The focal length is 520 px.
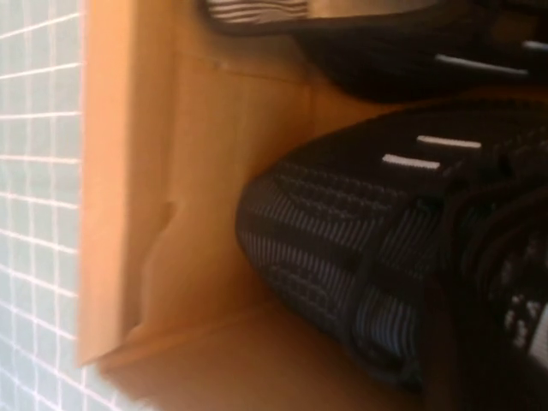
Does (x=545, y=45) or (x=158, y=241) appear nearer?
(x=545, y=45)

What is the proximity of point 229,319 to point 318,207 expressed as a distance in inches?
3.69

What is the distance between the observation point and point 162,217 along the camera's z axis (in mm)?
212

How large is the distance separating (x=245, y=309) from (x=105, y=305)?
0.078 m

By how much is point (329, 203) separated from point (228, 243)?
8.0cm

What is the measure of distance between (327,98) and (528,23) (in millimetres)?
129

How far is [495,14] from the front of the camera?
0.156 m

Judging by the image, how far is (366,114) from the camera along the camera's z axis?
0.876ft

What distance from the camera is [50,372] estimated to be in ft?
1.699

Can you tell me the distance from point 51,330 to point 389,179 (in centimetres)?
44.5

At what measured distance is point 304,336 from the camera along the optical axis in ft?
0.769

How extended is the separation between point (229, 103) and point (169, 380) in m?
0.119

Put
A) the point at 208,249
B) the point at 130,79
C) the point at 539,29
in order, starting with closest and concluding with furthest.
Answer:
1. the point at 539,29
2. the point at 130,79
3. the point at 208,249

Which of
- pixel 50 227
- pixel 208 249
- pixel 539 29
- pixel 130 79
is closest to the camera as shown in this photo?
pixel 539 29

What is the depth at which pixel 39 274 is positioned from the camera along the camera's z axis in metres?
0.525

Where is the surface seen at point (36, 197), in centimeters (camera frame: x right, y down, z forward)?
(-24.2, -2.0, 53.8)

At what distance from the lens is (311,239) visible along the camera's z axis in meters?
0.180

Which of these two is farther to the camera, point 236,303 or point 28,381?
point 28,381

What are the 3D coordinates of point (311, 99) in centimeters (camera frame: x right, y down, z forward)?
(2.1, -6.2, 27.7)

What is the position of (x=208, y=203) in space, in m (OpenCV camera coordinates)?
(-0.028, -0.006, 0.231)

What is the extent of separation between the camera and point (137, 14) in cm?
19.1

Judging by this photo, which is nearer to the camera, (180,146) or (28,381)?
(180,146)

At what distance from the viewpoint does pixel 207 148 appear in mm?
225
